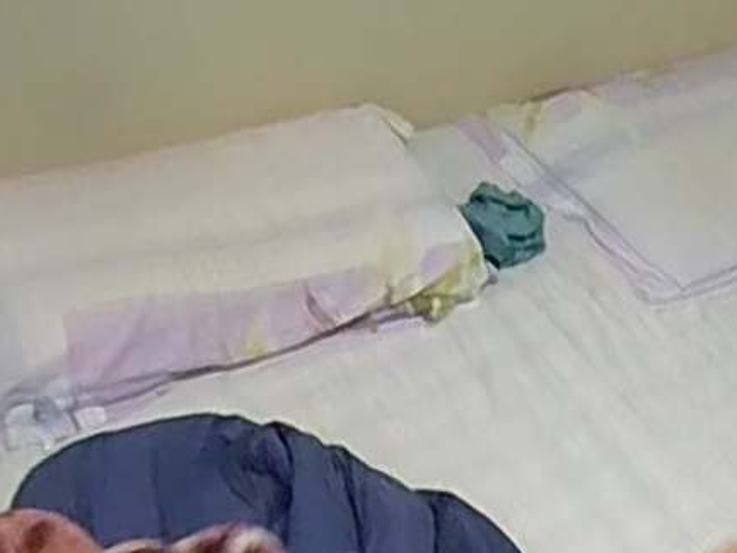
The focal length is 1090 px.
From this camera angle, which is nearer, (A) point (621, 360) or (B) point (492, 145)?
(A) point (621, 360)

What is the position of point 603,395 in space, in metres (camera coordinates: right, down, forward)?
(0.300, 0.152, 1.379)

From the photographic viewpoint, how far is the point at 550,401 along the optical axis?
4.532 feet

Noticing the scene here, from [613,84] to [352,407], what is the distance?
75.0 centimetres

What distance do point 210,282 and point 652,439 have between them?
584 millimetres

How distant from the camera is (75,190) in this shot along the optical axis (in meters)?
1.460

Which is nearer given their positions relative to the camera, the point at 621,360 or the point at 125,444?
the point at 125,444

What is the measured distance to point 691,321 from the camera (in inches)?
58.50

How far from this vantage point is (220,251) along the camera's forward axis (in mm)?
1403

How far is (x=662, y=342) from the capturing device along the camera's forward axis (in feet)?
4.751

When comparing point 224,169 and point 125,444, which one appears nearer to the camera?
point 125,444

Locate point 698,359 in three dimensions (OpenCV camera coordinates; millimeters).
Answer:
(437, 110, 1424)

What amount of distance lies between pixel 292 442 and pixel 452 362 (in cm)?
27.9

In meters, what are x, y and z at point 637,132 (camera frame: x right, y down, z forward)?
(0.423, -0.227, 1.701)

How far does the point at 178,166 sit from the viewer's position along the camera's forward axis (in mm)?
1518

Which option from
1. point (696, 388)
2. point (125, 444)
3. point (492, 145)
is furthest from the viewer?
point (492, 145)

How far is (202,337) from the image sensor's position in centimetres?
137.5

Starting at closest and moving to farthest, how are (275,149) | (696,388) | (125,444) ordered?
(125,444)
(696,388)
(275,149)

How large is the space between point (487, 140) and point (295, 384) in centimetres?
54.1

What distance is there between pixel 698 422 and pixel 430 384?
1.116ft

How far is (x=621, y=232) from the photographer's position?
161.3 cm

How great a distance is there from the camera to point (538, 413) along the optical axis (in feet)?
4.498

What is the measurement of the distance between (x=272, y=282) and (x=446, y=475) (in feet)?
1.078
